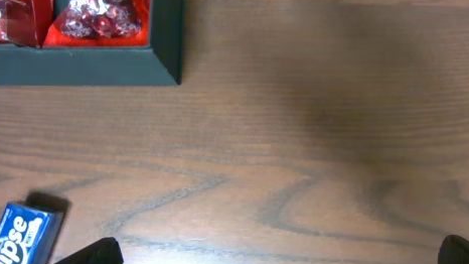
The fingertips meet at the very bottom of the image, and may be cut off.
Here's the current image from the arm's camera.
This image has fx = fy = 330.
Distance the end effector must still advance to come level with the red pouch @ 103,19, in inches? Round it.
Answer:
Estimated 9 in.
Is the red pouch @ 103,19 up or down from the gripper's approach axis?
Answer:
To aim directly at the red pouch @ 103,19, the end effector must shift, in its own frame, up.
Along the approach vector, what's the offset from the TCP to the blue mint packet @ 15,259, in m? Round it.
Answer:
Looks like 0.12 m.
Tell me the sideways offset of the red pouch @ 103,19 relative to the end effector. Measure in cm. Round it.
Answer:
From here, 15 cm left.
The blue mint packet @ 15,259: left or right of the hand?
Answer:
Looks like left.
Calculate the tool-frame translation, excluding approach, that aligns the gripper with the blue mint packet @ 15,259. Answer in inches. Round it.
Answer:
Move the gripper 8 in left and 5 in down.
